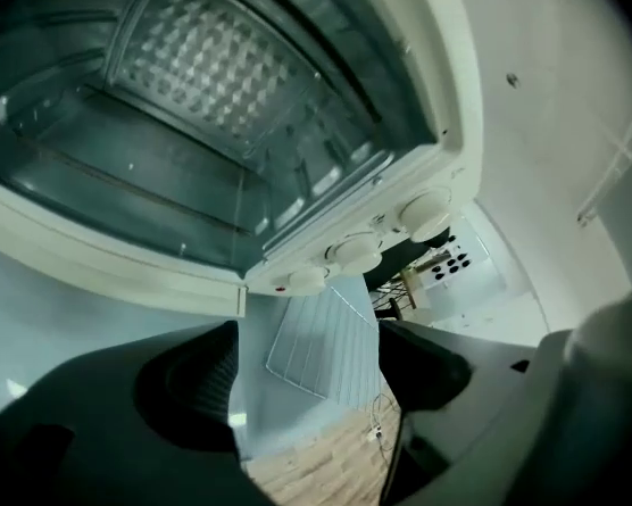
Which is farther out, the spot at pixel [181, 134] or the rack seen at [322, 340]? the rack seen at [322, 340]
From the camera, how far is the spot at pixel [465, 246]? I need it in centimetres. roughly 353.0 cm
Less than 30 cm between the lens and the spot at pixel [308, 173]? yes
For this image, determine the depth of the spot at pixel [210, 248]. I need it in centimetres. roughly 18.3 cm
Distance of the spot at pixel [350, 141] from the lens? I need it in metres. roughly 0.119 m
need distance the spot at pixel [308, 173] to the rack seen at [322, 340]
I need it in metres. roughly 0.268 m
